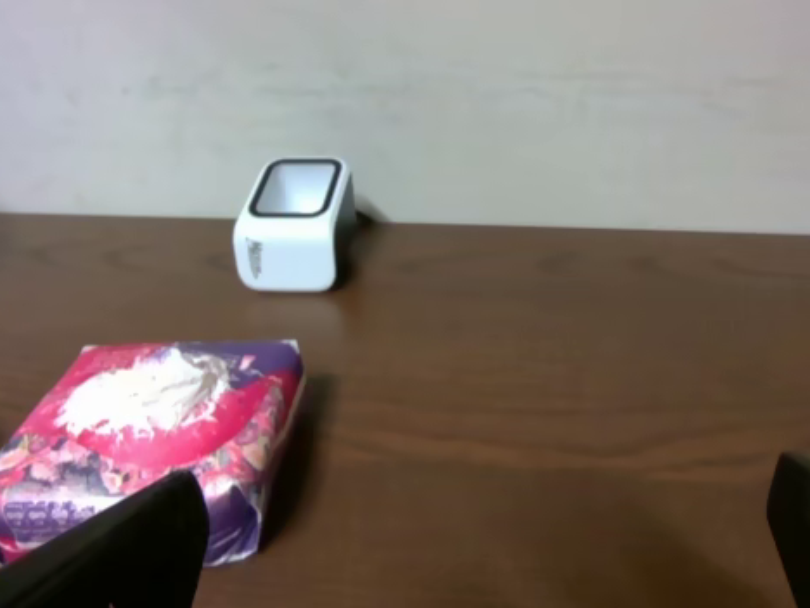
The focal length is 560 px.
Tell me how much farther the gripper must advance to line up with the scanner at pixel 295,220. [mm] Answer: 386mm.
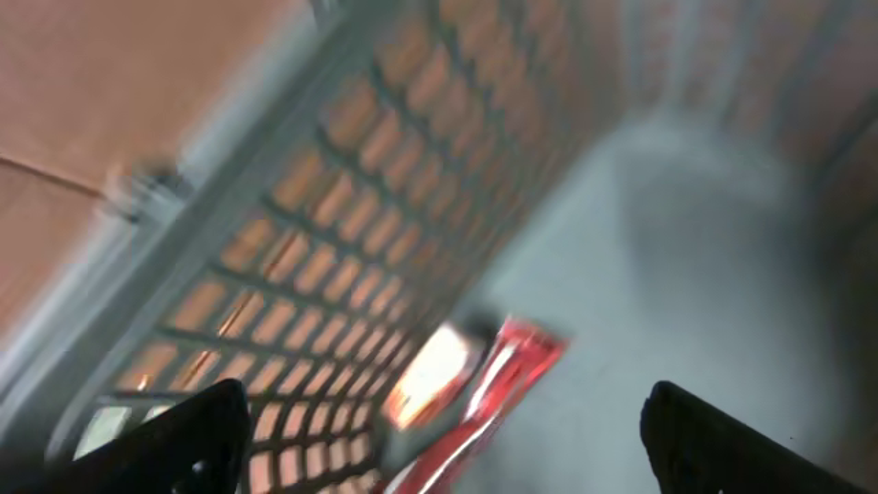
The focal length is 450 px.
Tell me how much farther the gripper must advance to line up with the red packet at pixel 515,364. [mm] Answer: 183mm.
